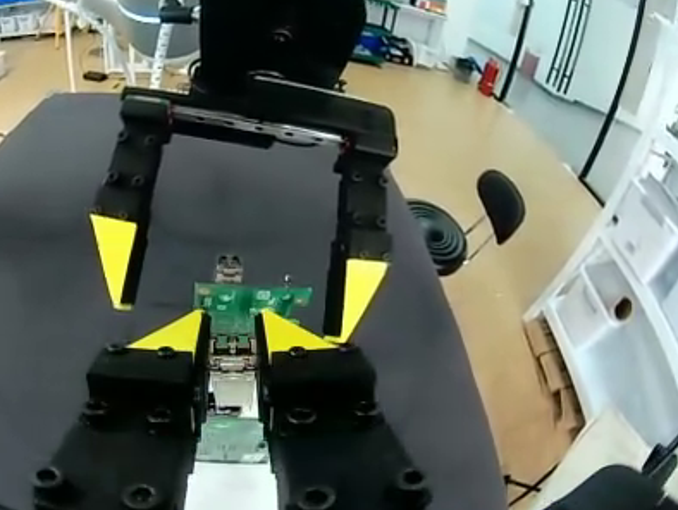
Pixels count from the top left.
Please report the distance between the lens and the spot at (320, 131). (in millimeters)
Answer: That's 166 millimeters.
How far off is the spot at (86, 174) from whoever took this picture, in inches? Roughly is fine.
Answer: Close to 16 inches.
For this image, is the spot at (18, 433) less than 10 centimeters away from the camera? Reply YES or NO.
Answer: NO
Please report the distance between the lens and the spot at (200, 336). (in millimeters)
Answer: About 97 millimeters from the camera.
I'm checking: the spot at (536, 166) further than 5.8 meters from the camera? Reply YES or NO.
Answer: NO
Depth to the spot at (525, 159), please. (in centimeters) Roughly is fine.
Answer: It's 271 centimeters away.
